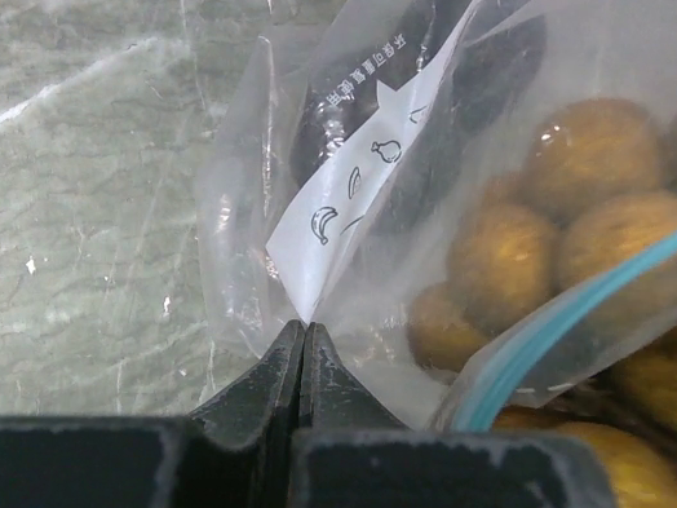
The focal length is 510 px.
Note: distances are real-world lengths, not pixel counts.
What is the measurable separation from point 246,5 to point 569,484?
0.221 meters

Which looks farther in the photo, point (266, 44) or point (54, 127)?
point (266, 44)

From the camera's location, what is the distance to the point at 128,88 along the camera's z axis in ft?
0.621

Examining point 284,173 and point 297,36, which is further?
point 297,36

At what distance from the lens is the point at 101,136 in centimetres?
18.4

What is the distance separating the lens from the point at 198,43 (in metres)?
0.202

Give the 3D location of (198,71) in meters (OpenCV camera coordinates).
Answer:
(-0.055, -0.072, 0.200)

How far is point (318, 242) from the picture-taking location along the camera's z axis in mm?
160

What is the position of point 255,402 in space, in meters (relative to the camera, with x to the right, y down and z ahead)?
(-0.014, 0.025, 0.085)

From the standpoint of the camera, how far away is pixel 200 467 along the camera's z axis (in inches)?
1.43

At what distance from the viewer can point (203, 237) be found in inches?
7.60

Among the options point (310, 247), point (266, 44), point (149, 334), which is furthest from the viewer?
point (266, 44)

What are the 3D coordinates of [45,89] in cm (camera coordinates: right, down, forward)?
(-10.4, -5.8, 17.9)

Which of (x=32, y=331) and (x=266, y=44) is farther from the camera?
(x=266, y=44)

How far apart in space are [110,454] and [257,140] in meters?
0.178

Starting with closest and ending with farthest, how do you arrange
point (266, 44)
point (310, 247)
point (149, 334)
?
point (310, 247) < point (149, 334) < point (266, 44)

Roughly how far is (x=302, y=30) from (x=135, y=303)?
13.3cm

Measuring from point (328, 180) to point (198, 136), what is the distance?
0.064m

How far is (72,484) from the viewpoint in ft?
0.102

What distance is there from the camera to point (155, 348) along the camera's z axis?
182 millimetres

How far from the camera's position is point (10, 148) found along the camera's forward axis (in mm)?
172

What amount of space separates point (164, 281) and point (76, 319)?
1.28 inches

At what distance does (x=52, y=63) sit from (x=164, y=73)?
0.039 meters
